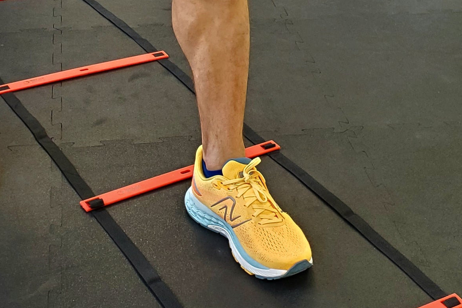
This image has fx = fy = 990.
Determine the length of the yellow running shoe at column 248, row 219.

roughly 0.9ft

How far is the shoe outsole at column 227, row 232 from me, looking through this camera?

roughly 6.2ft

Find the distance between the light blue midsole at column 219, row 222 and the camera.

roughly 6.2ft

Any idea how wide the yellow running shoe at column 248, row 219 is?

roughly 0.4ft

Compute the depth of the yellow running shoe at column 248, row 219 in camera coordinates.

roughly 6.1ft

